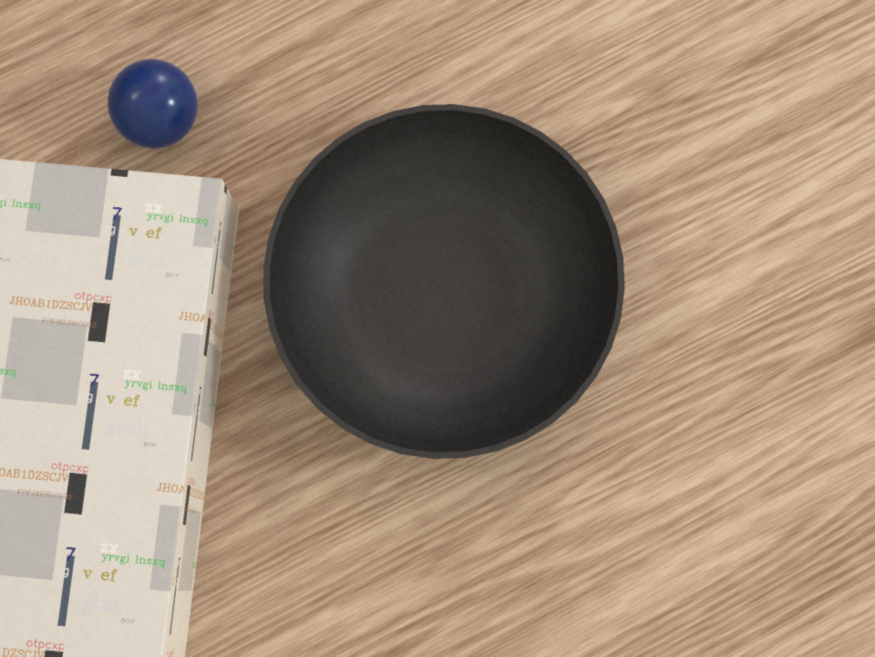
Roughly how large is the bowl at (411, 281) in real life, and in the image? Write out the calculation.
Actual size: about 16.9 cm
Endpoints: (263, 281), (623, 281)
Size in the image = 623 - 263 = 360 px
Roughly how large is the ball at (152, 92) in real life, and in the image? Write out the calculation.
Actual size: about 4.3 cm
Endpoints: (152, 58), (152, 148)
Size in the image = 148 - 58 = 90 px
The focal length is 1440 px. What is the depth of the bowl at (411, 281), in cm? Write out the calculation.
Depth = focal length * actual size / size in the image = 1440 * 16.9 / 360 = 67.6 cm
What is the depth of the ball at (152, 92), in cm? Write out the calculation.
Depth = focal length * actual size / size in the image = 1440 * 4.3 / 90 = 68.8 cm
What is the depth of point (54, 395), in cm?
65.6
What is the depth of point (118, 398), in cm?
65.5
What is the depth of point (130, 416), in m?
0.654
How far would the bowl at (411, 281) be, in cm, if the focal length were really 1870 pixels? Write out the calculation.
Depth = focal length * actual size / size in the image = 1870 * 16.9 / 360 = 87.8 cm
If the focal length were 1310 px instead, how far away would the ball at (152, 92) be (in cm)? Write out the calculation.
Depth = focal length * actual size / size in the image = 1310 * 4.3 / 90 = 62.6 cm
